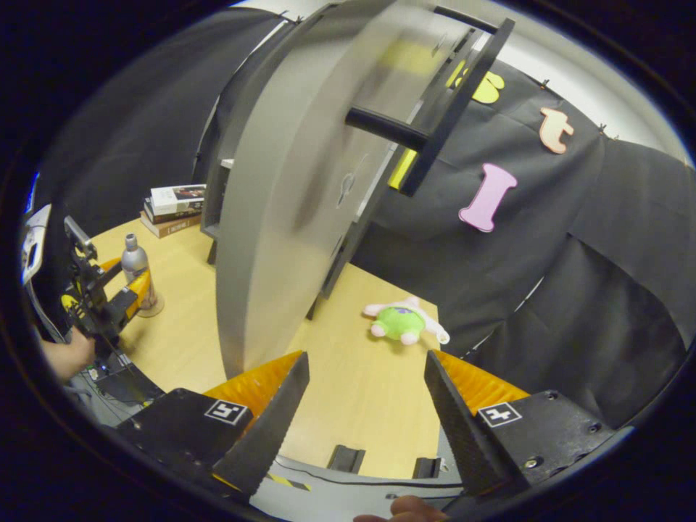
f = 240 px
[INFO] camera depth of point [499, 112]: 55.1cm
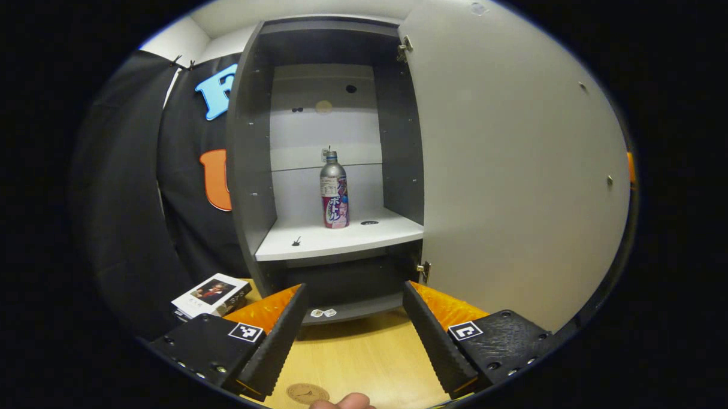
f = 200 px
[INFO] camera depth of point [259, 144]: 37.1cm
